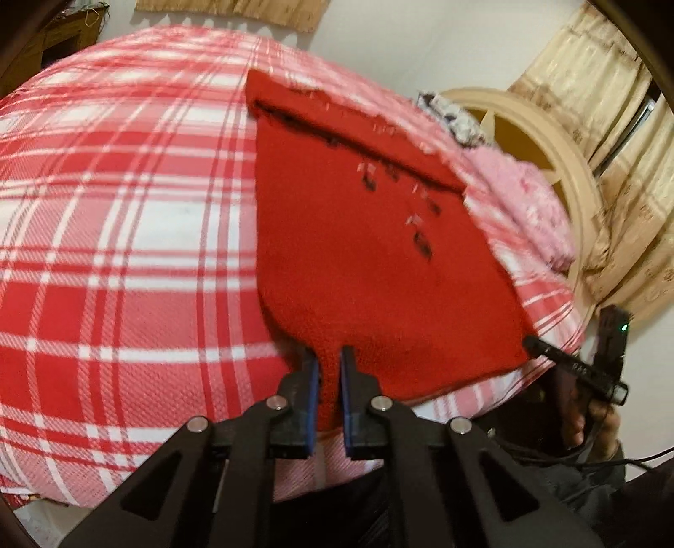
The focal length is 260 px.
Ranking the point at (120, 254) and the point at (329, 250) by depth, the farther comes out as the point at (329, 250).
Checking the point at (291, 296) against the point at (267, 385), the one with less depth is the point at (267, 385).
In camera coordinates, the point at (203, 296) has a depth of 11.3 centimeters.
